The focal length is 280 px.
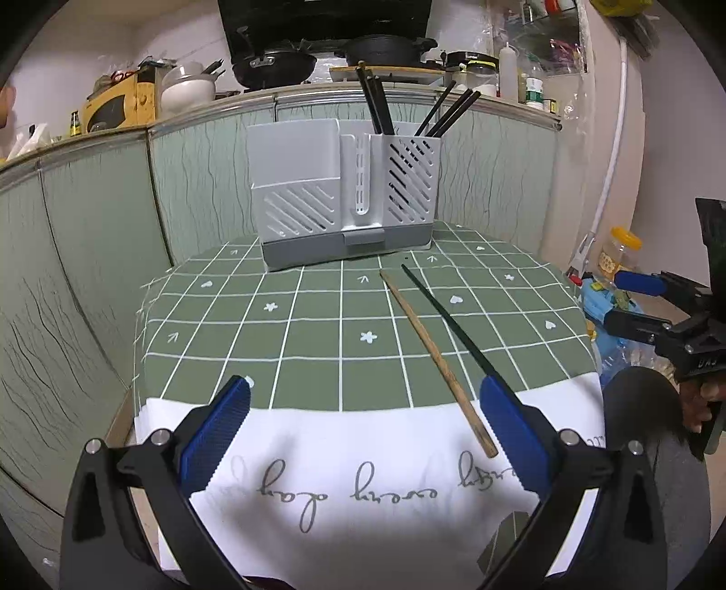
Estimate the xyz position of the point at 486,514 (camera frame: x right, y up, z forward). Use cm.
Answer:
(6.8, -11.8, 11.0)

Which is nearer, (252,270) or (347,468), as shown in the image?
(347,468)

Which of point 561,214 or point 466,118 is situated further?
point 561,214

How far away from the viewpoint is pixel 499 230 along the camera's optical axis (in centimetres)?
82.6

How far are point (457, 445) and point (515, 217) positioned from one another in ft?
2.861

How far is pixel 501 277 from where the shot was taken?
33.5 centimetres

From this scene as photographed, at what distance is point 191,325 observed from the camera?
0.809ft

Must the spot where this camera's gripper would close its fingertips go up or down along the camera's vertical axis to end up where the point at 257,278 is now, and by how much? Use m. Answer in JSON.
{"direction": "up", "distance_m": 0.063}

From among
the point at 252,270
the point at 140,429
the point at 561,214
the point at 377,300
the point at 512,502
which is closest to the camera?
the point at 512,502

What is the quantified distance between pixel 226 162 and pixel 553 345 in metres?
0.861

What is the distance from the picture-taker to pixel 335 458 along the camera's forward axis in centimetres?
14.8

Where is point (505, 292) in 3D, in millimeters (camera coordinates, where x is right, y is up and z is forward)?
(169, 11, 302)

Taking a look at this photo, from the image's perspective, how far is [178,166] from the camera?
64.9 centimetres

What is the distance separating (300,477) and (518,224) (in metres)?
0.957

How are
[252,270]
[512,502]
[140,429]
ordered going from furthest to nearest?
[252,270], [140,429], [512,502]

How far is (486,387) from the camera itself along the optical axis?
104mm

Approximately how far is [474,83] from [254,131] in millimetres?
774

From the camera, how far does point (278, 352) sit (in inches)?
8.74

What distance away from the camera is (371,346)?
0.230m

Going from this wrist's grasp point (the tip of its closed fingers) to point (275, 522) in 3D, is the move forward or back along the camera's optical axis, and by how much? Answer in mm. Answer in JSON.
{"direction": "back", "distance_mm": 21}

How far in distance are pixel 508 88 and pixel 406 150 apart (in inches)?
29.08

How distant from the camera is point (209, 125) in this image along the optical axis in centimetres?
59.8

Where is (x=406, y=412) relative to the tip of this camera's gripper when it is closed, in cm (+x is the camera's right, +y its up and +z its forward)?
(2.9, -4.0, 4.6)

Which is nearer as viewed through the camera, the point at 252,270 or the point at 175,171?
the point at 252,270

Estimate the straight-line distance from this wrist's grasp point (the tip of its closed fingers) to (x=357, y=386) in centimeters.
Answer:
7.0

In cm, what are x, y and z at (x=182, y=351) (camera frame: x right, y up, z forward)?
(-16.7, -4.5, 21.7)

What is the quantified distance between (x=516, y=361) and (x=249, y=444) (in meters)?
0.216
